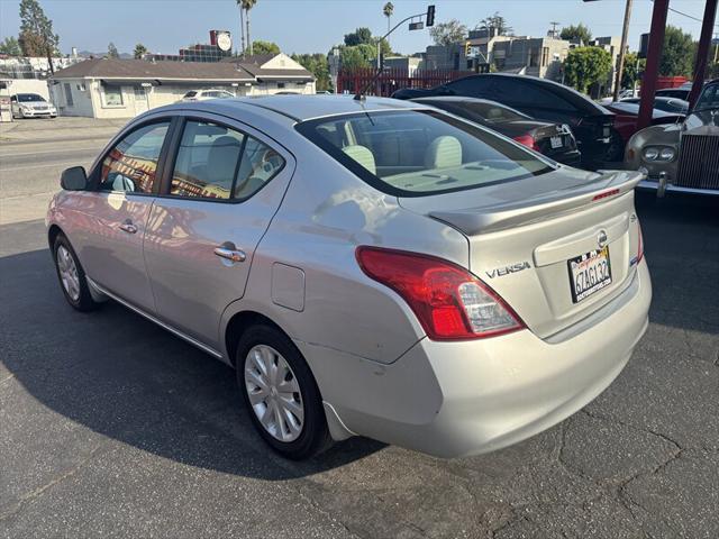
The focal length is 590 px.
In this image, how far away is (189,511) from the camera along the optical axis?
98.0 inches

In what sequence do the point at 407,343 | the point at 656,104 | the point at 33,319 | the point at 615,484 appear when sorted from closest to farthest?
the point at 407,343 → the point at 615,484 → the point at 33,319 → the point at 656,104

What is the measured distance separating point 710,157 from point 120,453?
6.77 meters

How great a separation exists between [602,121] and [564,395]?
8.39 meters

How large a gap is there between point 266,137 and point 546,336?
5.17ft

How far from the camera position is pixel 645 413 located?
312cm

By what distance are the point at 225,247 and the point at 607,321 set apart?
175 cm

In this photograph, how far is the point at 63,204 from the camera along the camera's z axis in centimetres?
447

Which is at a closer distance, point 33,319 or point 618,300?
point 618,300

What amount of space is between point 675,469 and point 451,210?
160 cm

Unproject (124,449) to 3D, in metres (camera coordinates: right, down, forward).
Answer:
(-1.17, 0.90, 2.94)

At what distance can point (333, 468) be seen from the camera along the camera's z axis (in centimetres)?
274

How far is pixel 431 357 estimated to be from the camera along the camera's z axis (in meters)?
2.06

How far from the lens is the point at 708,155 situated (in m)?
6.71

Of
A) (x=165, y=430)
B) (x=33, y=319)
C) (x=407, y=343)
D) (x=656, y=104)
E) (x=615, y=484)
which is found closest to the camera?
(x=407, y=343)

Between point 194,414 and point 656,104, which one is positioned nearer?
point 194,414

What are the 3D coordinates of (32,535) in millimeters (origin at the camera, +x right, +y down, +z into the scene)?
(-1330, 1079, 2393)

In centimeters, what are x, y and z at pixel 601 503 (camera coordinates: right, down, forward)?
(101, 98, 246)

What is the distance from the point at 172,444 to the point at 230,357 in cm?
51

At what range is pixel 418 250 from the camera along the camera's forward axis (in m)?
2.13

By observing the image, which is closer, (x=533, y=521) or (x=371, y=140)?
(x=533, y=521)

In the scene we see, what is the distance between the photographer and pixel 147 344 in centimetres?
416

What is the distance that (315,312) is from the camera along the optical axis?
7.74ft
